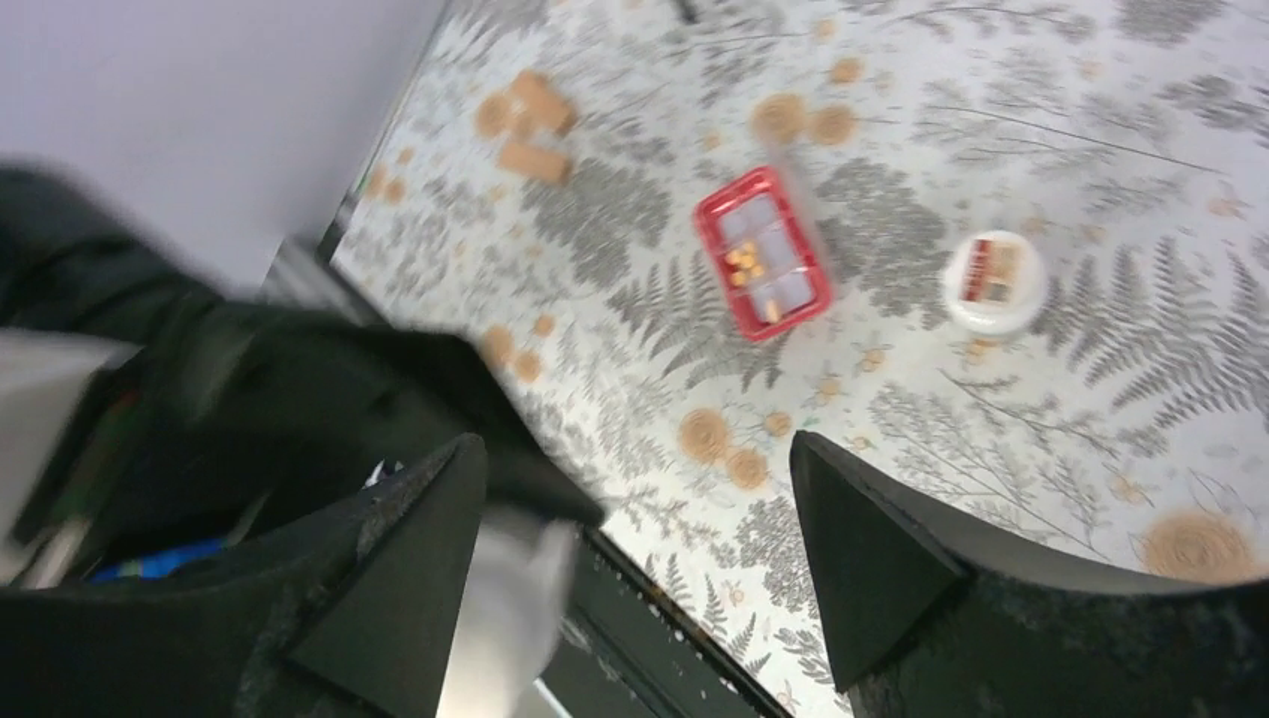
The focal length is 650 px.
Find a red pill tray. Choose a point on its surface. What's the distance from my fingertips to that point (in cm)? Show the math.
Where the fingertips would meet: at (637, 446), depth ≈ 14.9 cm
Red pill tray: at (795, 280), depth ≈ 45.2 cm
Forward = object depth − fingertip depth = 45.2 − 14.9 = 30.3 cm
Right of the fingertips ≈ 10.9 cm
Down from the fingertips ≈ -7.8 cm
Straight-line distance = √(forward² + right² + down²) = √(30.3² + 10.9² + (-7.8)²) = 33.1 cm
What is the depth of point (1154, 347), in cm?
35.6
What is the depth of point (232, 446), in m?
0.160
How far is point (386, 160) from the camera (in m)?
0.677
